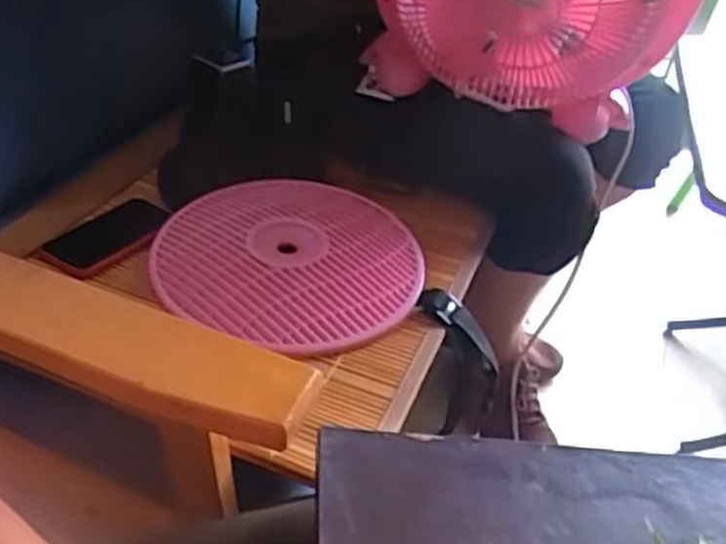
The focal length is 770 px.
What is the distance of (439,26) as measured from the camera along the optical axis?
0.939m

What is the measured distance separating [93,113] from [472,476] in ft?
2.877

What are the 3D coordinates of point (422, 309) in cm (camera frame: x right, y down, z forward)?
(5.5, 3.5, 73.4)

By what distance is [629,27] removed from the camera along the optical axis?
831 millimetres

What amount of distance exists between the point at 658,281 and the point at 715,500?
105.4 centimetres

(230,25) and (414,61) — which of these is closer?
(414,61)

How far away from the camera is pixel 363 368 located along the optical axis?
66.5 centimetres

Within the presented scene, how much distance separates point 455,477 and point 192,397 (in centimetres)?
15.3

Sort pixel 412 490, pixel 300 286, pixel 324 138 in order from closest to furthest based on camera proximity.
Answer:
pixel 412 490
pixel 300 286
pixel 324 138

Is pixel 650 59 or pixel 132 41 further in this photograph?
pixel 132 41

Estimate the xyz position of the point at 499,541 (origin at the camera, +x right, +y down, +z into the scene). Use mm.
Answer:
(68, 136, 401)

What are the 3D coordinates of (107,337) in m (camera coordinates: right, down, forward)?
(-0.159, 0.041, 0.469)

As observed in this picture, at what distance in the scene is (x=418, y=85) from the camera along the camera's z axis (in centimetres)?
94.4

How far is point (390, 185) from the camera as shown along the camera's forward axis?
955 millimetres

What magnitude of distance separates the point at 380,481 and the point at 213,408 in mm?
101

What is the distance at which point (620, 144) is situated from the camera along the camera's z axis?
1002 millimetres

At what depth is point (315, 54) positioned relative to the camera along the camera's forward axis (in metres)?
1.015

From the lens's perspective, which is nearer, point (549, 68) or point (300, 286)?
point (300, 286)

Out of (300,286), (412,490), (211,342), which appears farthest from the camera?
(300,286)

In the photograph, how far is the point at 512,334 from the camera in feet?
3.403

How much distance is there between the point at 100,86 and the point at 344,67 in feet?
1.210

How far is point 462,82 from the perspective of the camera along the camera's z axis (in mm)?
911
